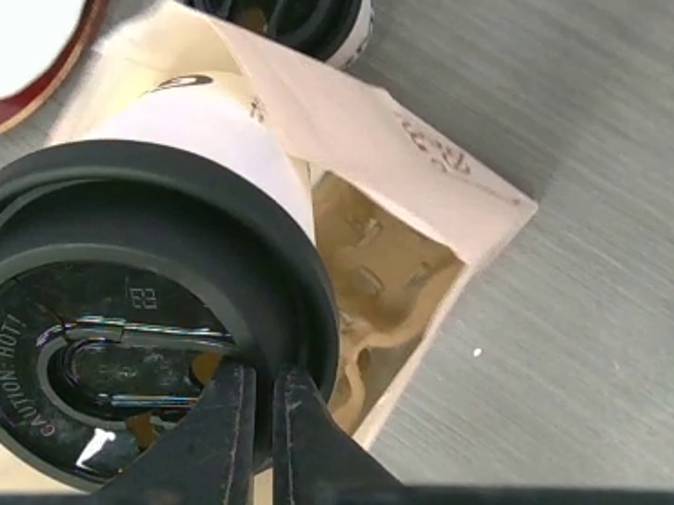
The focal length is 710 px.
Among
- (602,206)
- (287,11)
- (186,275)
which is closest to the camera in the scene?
(186,275)

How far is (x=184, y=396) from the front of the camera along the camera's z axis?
0.146 meters

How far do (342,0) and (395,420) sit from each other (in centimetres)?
27.0

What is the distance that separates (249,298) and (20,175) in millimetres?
48

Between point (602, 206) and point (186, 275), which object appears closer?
point (186, 275)

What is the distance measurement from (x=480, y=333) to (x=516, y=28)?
0.184 meters

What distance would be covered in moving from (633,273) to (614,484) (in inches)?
5.23

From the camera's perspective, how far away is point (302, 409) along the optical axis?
10.9 centimetres

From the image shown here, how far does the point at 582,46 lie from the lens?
0.422m

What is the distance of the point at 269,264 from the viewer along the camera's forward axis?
0.138 meters

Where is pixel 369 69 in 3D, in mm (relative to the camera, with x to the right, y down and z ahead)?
(19, -113, 449)

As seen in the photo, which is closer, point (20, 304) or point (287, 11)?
point (20, 304)

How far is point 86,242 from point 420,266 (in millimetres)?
310

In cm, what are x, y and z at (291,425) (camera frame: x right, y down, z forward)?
(-0.7, 2.5, 10.1)

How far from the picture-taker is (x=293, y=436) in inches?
3.81

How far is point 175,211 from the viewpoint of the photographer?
130mm

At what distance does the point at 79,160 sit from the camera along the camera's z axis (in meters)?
0.127

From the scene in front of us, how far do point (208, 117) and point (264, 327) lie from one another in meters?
0.066

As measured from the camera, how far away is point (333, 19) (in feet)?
1.098

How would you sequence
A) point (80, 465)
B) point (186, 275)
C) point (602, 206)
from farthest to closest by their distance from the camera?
point (602, 206), point (80, 465), point (186, 275)

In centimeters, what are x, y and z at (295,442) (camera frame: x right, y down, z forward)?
(-0.6, 2.6, 9.4)

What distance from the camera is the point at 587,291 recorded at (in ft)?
1.437
